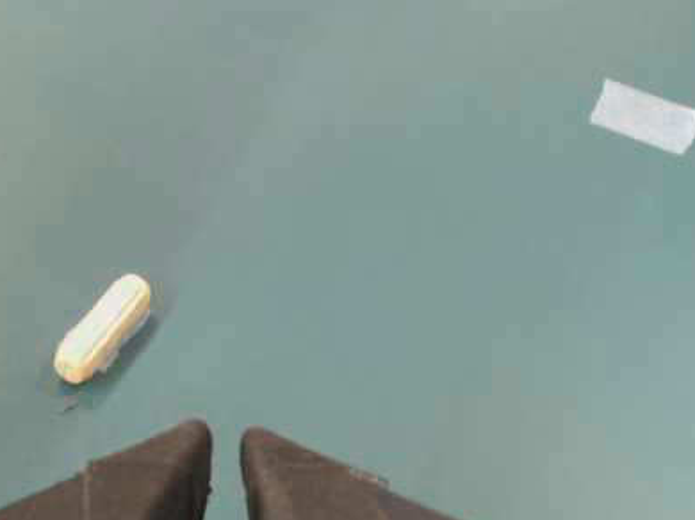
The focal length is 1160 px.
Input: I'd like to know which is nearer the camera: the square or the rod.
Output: the rod
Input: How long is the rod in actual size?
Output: approximately 2.7 cm
